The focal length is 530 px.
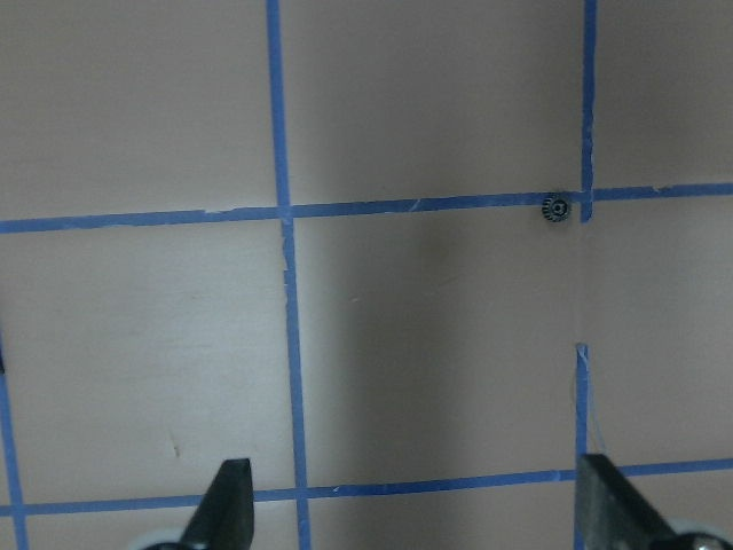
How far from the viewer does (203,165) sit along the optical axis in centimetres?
41.6

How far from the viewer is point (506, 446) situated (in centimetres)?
45.6

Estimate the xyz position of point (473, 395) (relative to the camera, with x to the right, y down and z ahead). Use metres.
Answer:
(0.088, 0.100, 0.449)

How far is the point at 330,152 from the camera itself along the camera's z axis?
0.418 metres

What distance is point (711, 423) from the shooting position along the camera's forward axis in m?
0.460

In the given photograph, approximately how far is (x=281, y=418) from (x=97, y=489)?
16.9cm

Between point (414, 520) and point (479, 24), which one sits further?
point (414, 520)

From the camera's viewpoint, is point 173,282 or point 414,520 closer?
point 173,282

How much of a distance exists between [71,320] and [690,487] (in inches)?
21.56

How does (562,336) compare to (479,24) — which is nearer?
(479,24)

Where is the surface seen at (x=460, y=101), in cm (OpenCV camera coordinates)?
(7.1, -13.7, 41.5)

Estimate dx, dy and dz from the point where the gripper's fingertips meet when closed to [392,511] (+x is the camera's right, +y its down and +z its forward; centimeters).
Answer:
(0.7, 14.6, 30.1)

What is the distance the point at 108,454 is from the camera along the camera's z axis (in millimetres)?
447

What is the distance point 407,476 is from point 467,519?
0.068m

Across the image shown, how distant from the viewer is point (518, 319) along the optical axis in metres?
0.441

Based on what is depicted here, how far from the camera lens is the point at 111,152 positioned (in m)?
0.413

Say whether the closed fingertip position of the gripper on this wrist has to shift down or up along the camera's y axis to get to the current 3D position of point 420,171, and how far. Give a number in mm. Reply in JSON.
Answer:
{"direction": "up", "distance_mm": 142}

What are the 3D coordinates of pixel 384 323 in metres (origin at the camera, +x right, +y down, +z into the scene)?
(0.012, 0.038, 0.438)

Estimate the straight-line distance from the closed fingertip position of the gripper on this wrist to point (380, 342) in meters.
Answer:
0.280

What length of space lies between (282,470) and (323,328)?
0.129m

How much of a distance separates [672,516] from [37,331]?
567 millimetres

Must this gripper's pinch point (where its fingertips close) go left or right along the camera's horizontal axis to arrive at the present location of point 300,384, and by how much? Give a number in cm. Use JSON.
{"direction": "left", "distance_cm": 7.0}

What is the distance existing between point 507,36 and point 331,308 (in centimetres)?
25.4

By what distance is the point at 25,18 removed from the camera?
39.8 centimetres

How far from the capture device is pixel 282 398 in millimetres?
445
